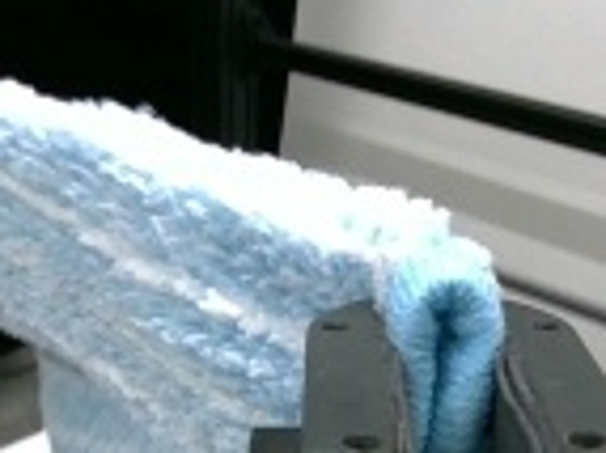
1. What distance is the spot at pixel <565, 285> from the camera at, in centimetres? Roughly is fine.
150 cm
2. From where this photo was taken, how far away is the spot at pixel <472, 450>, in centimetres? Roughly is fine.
9 cm
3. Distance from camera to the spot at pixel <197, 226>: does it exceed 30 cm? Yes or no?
no
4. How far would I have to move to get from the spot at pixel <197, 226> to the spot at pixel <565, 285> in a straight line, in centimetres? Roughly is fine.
144 cm
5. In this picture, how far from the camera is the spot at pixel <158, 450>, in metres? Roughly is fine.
0.16 m
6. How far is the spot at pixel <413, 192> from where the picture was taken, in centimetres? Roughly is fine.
169 cm
